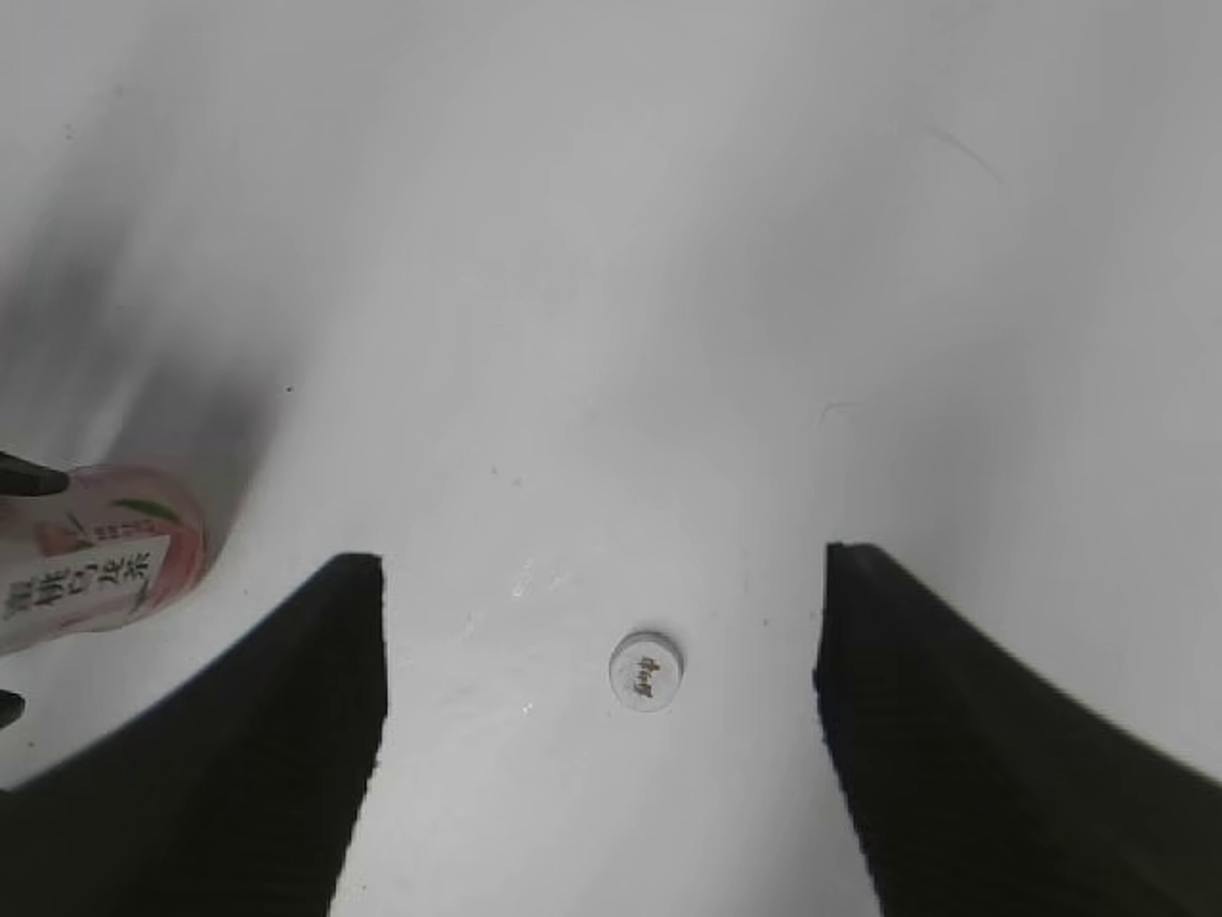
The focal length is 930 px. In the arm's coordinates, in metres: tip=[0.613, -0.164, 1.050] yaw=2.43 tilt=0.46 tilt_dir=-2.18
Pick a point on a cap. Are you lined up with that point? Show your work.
Cap: pixel (648, 669)
Spot straight below the gripper: (624, 502)
Gap right in the image ≈ 0.009 m
Gap up in the image ≈ -0.069 m
Image right, in the arm's axes = (cos(yaw), sin(yaw)) = (cos(2.43), sin(2.43)) = (-0.757, 0.653)
Image up, in the arm's axes = (-sin(yaw), cos(yaw)) = (-0.653, -0.757)
Move = gap right × image right + gap up × image up = 0.009 × (-0.757, 0.653) + (-0.069) × (-0.653, -0.757) = (0.038, 0.058) m
Goal = tip + move = (0.613, -0.164) + (0.038, 0.058) = (0.651, -0.106) m
Length of the move = √(0.038² + 0.058²) = 0.069 m
Lined up (within 0.02 m)? 0.069 ≥ 0.02, so no
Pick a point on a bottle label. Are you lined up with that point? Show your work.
Bottle label: pixel (96, 562)
Spot straight below the gripper: (624, 502)
Gap right in the image ≈ -0.178 m
Gap up in the image ≈ -0.016 m
Image right, in the arm's axes = (cos(yaw), sin(yaw)) = (cos(2.43), sin(2.43)) = (-0.757, 0.653)
Image up, in the arm's axes = (-sin(yaw), cos(yaw)) = (-0.653, -0.757)
Move = gap right × image right + gap up × image up = -0.178 × (-0.757, 0.653) + (-0.016) × (-0.653, -0.757) = (0.145, -0.104) m
Goal = tip + move = (0.613, -0.164) + (0.145, -0.104) = (0.758, -0.268) m
Length of the move = √(0.145² + (-0.104)²) = 0.178 m
Lined up (within 0.02 m)? 0.178 ≥ 0.02, so no
